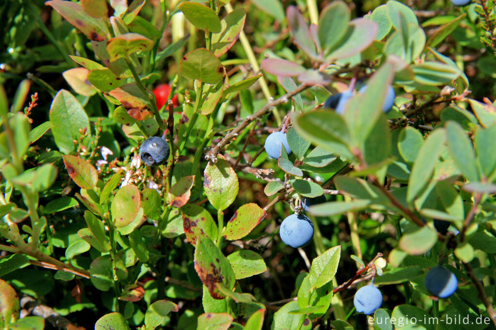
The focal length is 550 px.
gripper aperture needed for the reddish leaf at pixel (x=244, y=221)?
0.6 centimeters.
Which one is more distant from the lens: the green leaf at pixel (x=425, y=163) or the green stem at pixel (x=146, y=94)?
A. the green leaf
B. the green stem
B.
